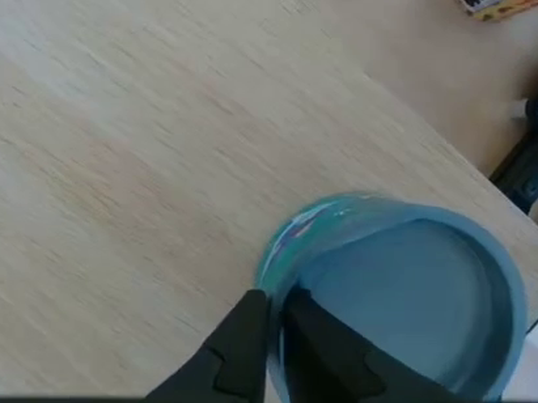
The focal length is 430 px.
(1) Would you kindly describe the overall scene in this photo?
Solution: The camera looks down at a light wooden surface, with dark gripper fingers reaching in from the bottom edge. The fingers are at the rim of a round, blue, cup-like object on the lower right. Parts of a few other items show along the right side of the view.
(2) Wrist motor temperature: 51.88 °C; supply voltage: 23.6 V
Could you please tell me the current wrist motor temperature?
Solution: 51.88 °C
(3) Camera distance of the blue-topped can located at column 394, row 298?
Solution: That's 12.3 cm.
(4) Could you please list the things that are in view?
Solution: Round blue container, black gripper fingers, wooden surface, black object, patterned orange item
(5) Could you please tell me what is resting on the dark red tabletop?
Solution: The surface is actually a pale, light wood colour rather than dark red.
(6) The blue-topped can located at column 394, row 298 is on the left or the right of the end effector?
Solution: The blue-topped can located at column 394, row 298? right.
